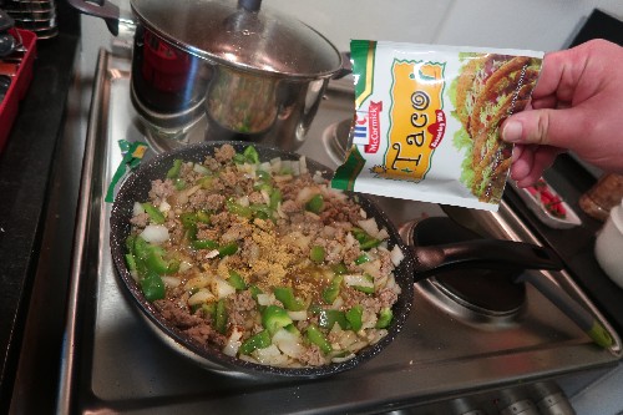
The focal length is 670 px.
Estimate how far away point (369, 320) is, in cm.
55.9
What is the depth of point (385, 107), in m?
0.511
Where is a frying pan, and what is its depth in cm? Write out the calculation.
Location: (401, 272)
Endpoints: (114, 253), (555, 268)
Size in pixels = √((555 − 114)² + (268 − 253)²) = 441 px
Actual size ≈ 38.0 cm
Depth = focal length × actual size / size in pixels = 670 × 38.0 / 441 = 57.7 cm
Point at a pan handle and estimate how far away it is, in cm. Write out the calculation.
Location: (482, 257)
Endpoints: (415, 258), (557, 256)
Size in pixels = √((557 − 415)² + (258 − 256)²) = 142 px
Actual size ≈ 13.2 cm
Depth = focal length × actual size / size in pixels = 670 × 13.2 / 142 = 62.3 cm
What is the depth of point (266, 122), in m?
0.657
